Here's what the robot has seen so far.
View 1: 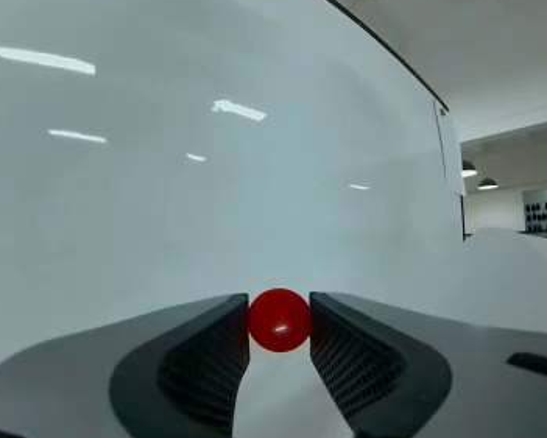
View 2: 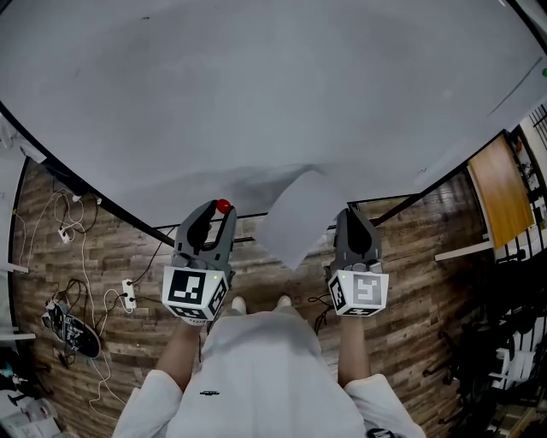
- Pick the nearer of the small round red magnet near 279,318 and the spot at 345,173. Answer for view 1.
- the small round red magnet near 279,318
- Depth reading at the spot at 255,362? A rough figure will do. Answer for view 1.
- 226 millimeters
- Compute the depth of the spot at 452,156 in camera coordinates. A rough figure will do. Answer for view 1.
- 618 millimeters
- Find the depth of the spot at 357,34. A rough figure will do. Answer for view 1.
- 354 millimeters
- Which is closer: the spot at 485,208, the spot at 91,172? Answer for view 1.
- the spot at 91,172
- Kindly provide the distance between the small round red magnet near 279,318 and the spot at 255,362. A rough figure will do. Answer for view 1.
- 151 millimeters
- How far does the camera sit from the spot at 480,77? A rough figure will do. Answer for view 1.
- 1781 millimeters
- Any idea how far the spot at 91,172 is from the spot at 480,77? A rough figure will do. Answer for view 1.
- 3328 millimeters
